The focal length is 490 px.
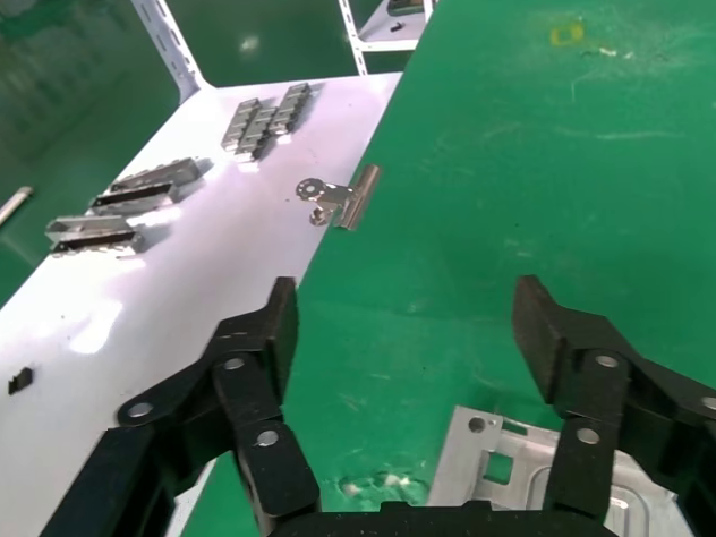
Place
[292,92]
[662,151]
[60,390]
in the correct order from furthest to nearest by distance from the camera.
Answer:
[292,92], [60,390], [662,151]

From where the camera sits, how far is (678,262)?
30.3 cm

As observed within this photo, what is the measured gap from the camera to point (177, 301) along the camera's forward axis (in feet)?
1.813

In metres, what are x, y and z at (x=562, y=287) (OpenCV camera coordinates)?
(0.132, 0.012, 0.314)

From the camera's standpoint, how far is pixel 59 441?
0.456 metres

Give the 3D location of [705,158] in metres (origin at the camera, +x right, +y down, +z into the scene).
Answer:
(0.253, -0.081, 0.350)

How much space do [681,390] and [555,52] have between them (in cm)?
46.6

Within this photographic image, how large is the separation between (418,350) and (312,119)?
52.9 centimetres

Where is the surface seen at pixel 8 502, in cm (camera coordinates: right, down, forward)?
(-29.6, 19.9, 42.1)

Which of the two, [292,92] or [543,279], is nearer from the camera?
[543,279]

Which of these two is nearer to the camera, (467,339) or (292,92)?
(467,339)

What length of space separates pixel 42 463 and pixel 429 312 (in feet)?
1.237

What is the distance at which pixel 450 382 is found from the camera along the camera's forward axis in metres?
0.292

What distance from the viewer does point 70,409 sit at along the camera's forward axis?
479mm

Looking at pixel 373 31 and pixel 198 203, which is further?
pixel 373 31

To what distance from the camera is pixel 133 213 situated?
0.696 metres

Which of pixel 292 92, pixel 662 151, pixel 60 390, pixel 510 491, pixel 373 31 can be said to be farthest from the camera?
pixel 373 31

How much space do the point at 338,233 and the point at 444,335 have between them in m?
0.130

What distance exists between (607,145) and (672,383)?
0.329 m

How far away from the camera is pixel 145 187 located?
0.707 m

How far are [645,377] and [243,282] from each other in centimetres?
48.1

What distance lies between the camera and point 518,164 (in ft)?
1.293

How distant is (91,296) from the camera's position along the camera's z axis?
0.596 meters
